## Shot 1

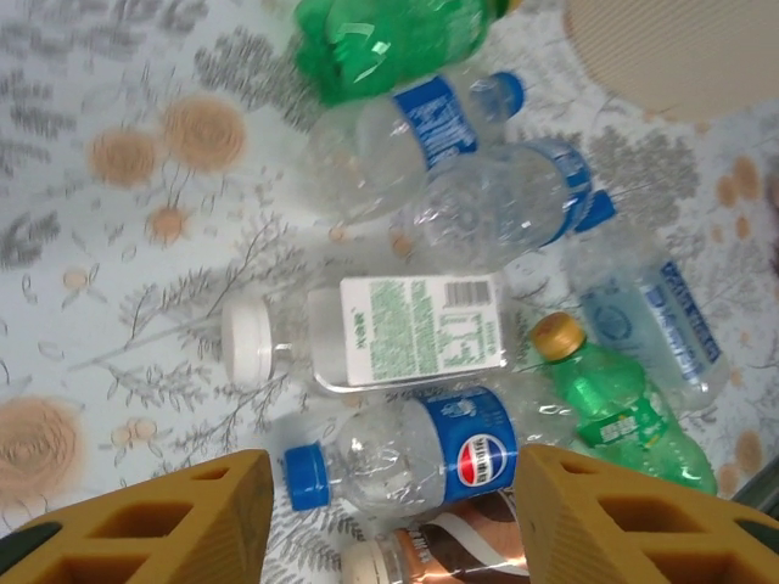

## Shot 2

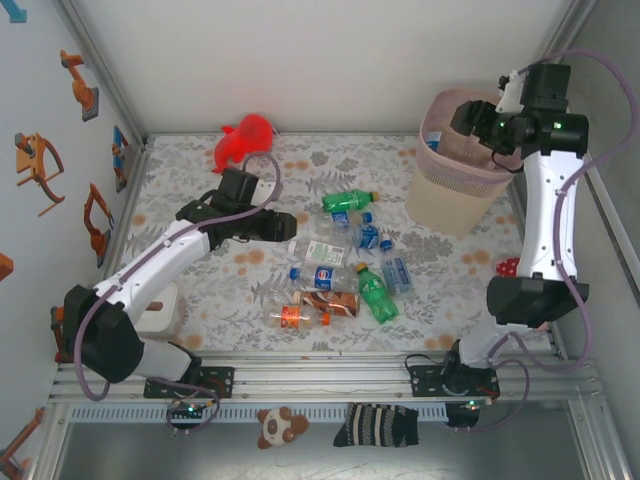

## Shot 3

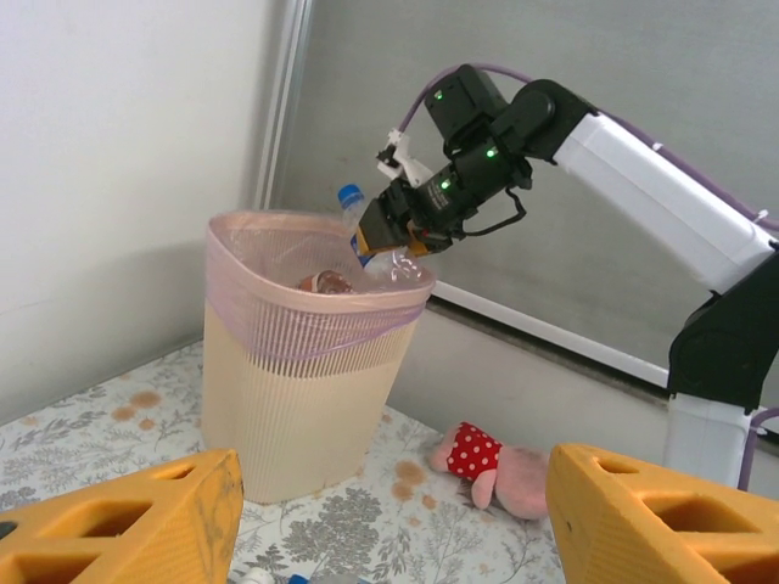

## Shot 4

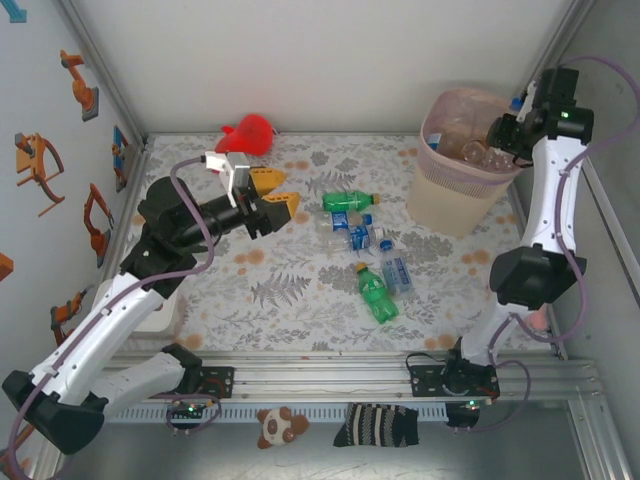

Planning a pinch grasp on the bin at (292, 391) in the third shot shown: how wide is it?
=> 24.0 centimetres
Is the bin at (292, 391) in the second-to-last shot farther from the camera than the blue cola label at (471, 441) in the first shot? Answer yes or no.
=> Yes
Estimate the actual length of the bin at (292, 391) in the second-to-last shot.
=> 37.4 centimetres
